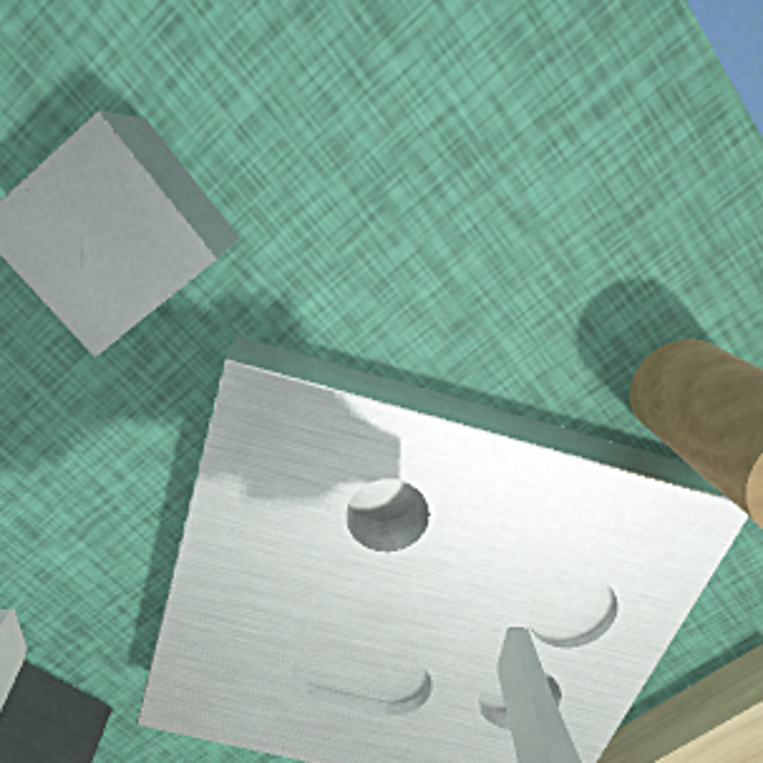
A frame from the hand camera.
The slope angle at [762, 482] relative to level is 1 deg.
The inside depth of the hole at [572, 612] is 3 millimeters.
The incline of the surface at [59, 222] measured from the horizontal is 0 deg.
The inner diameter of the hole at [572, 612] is 26 millimeters.
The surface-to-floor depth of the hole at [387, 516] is 17 millimeters.
